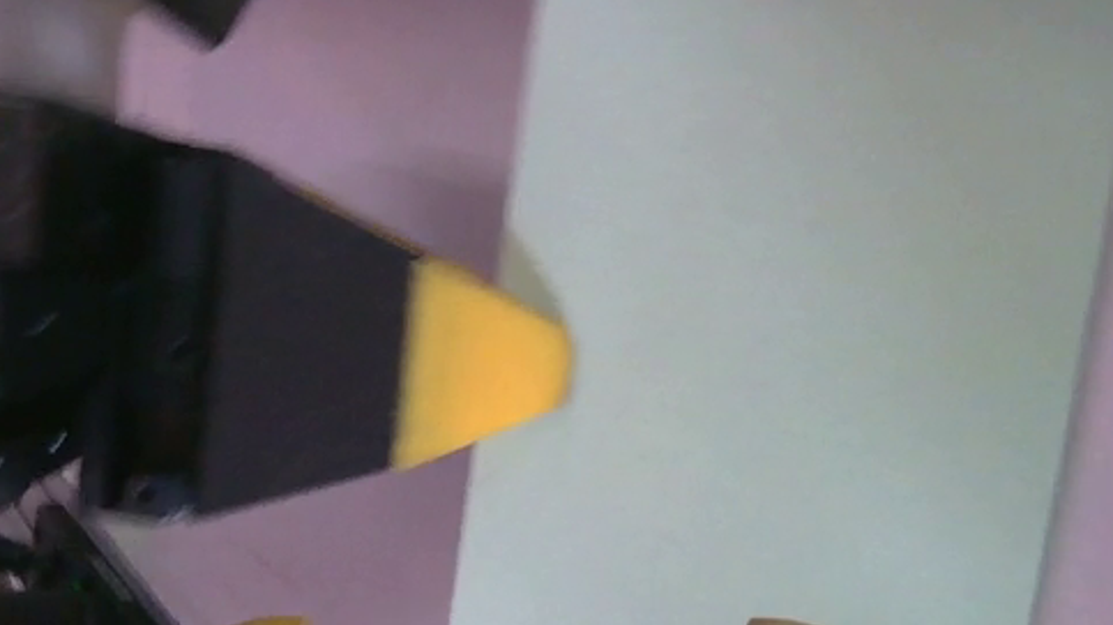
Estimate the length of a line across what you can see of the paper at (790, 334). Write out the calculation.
True span ≈ 10.0 cm
Endpoints: (556, 299), (1073, 378)
Span in the image = √((1073 - 556)² + (378 - 299)²) = 523 px
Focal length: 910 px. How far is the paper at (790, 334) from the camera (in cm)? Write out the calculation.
Depth = focal length × true span / span in the image = 910 × 10.0 / 523 = 17.4 cm
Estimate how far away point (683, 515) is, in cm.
19.0
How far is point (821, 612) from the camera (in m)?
0.173
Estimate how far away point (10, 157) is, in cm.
12.3
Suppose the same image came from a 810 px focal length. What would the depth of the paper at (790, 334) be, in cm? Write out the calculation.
Depth = focal length × true span / span in the image = 810 × 10.0 / 523 = 15.5 cm
